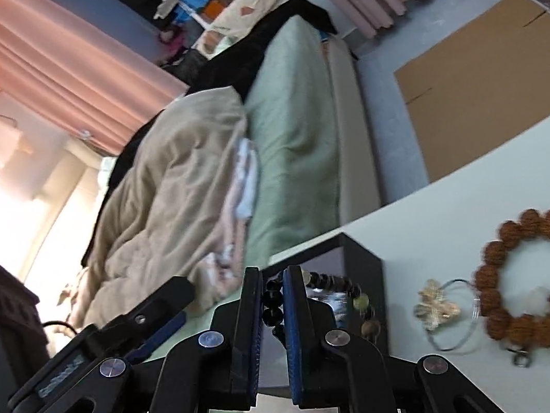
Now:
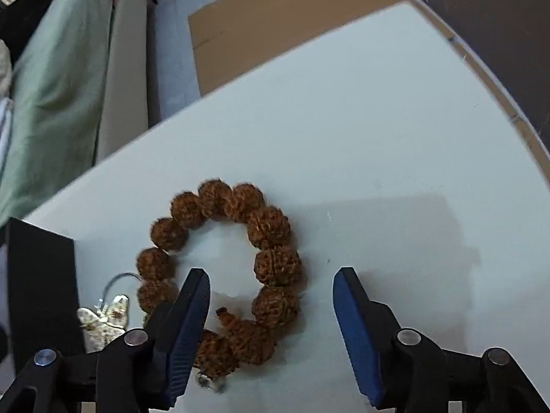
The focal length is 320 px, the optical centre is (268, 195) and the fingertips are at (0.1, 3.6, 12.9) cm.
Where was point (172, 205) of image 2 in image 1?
[501, 231]
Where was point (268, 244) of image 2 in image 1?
out of view
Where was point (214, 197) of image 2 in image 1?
[535, 221]
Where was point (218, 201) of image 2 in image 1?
[539, 223]
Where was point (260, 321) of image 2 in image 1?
out of view
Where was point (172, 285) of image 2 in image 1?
[499, 289]
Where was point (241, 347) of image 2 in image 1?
out of view
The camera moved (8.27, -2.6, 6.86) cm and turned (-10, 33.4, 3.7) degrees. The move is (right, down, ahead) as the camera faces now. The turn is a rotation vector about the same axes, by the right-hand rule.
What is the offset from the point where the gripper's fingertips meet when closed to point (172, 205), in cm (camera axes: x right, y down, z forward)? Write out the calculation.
Same point in image 1: (501, 231)
Lens distortion: too large to triangulate
Estimated depth: about 15.2 cm
Right of the camera = (x - centre x) * depth / focal length = (172 - 268) * 15.2 / 320 = -4.6 cm
Down from the camera = (y - centre y) * depth / focal length = (205 - 195) * 15.2 / 320 = 0.5 cm
From the fingertips = (right, down, depth) - fingertips = (-4.6, 0.5, 15.2) - (0.1, 3.6, 12.9) = (-4.7, -3.1, 2.3) cm
Would the fingertips close on that exact spot? no
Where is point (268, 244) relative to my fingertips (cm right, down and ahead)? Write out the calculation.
Same point in image 1: out of view, so can't triangulate
Estimated depth: about 12.6 cm
Right of the camera = (x - centre x) * depth / focal length = (268 - 268) * 12.6 / 320 = 0.0 cm
Down from the camera = (y - centre y) * depth / focal length = (244 - 195) * 12.6 / 320 = 1.9 cm
From the fingertips = (right, down, depth) - fingertips = (0.0, 1.9, 12.6) - (0.1, 3.6, 12.9) = (-0.1, -1.7, -0.3) cm
Would the fingertips close on that exact spot? maybe
